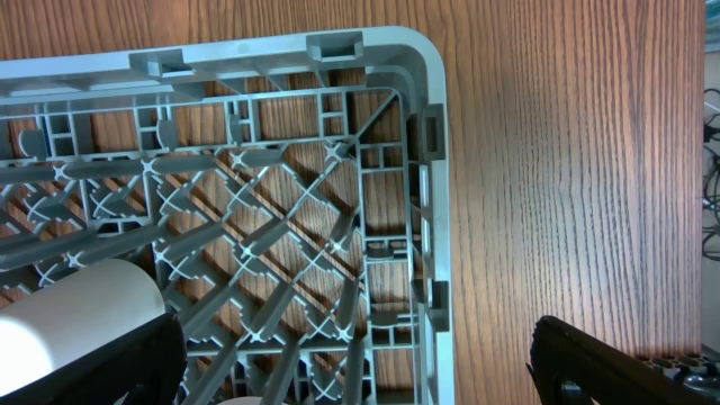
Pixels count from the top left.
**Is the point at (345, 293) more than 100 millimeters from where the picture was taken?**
yes

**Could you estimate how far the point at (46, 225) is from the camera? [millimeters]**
Around 304 millimeters.

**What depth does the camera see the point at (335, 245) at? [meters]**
The camera is 0.294 meters from the point at (335, 245).

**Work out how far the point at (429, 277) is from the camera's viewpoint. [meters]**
0.210 meters, roughly.

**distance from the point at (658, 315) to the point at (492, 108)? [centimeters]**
Looks like 22.2 centimeters.

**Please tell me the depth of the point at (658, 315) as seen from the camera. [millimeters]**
About 301 millimeters from the camera.

